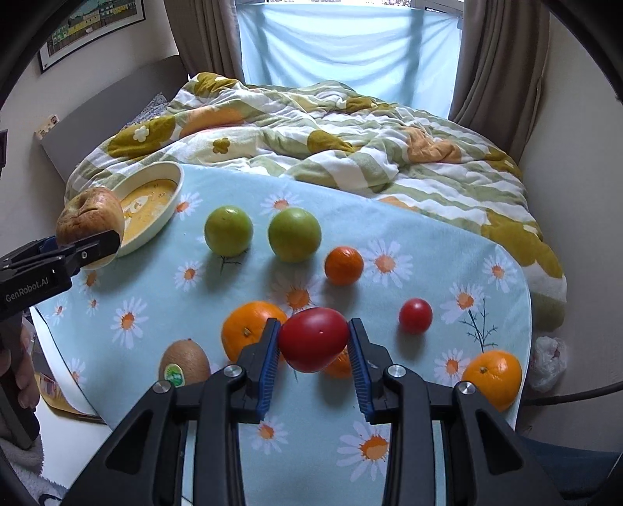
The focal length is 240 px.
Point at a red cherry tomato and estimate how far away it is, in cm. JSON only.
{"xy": [310, 339], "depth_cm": 10.1}
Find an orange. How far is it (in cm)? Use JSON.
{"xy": [243, 327], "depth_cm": 16.7}
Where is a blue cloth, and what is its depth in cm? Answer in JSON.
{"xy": [171, 290], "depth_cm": 23.6}
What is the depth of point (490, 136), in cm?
86.1
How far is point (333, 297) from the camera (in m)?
0.226
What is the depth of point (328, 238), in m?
0.265
